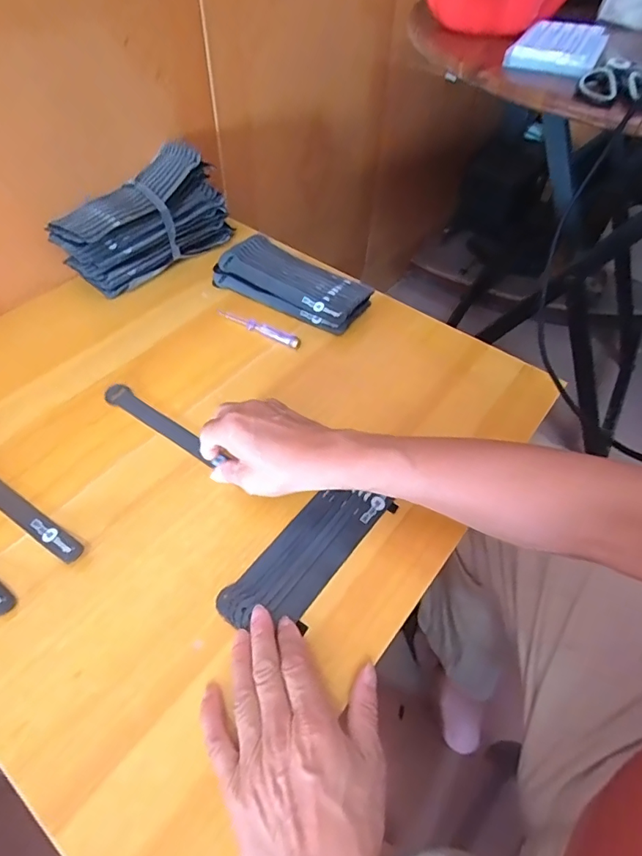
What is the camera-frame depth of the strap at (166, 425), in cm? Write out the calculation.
Opposite edges: (108, 389), (224, 461)
Actual size parallel to the image plane ≈ 14.2 cm
Apparent size = sqrt((224 - 108)^2 + (461 - 389)^2) = 137 px
Focal length ≈ 490 px
Depth = focal length * actual size / apparent size = 490 * 14.2 / 137 = 50.8 cm
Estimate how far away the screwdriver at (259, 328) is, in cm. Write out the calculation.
Opposite edges: (219, 311), (300, 344)
Actual size parallel to the image plane ≈ 10.7 cm
Apparent size = sqrt((300 - 219)^2 + (344 - 311)^2) = 87 px
Depth = focal length * actual size / apparent size = 490 * 10.7 / 87 = 60.3 cm
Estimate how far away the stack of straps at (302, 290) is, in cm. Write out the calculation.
Opposite edges: (222, 254), (364, 311)
Actual size parallel to the image plane ≈ 20.1 cm
Apparent size = sqrt((364 - 222)^2 + (311 - 254)^2) = 153 px
Depth = focal length * actual size / apparent size = 490 * 20.1 / 153 = 64.4 cm
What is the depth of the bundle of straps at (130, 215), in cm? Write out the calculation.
Opposite edges: (65, 263), (209, 166)
Actual size parallel to the image plane ≈ 22.6 cm
Apparent size = sqrt((209 - 65)^2 + (263 - 166)^2) = 174 px
Depth = focal length * actual size / apparent size = 490 * 22.6 / 174 = 63.6 cm
